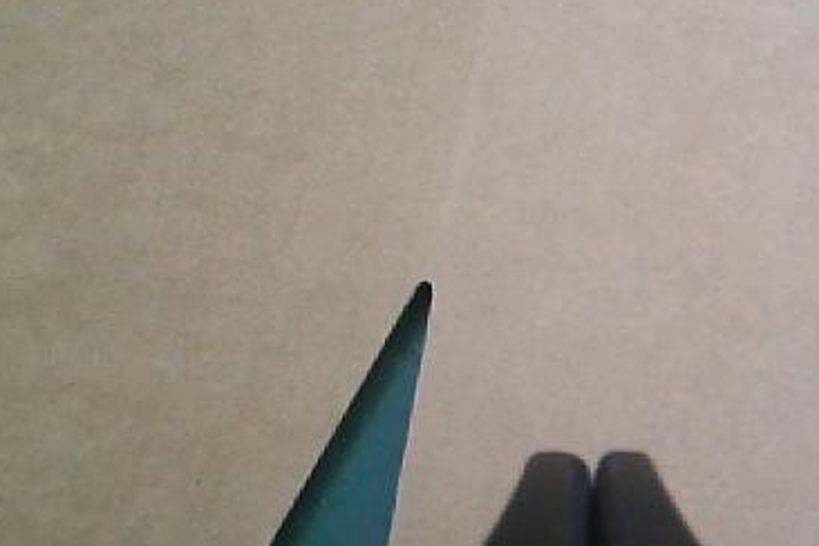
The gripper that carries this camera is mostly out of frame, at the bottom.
Does the TCP fall short of the notch at 390,363 after 3.3 cm along its heading? Return a boolean.
true
What side-to-side motion aligns the claw with the notch at 390,363? A rough figure will do.
left 4 cm
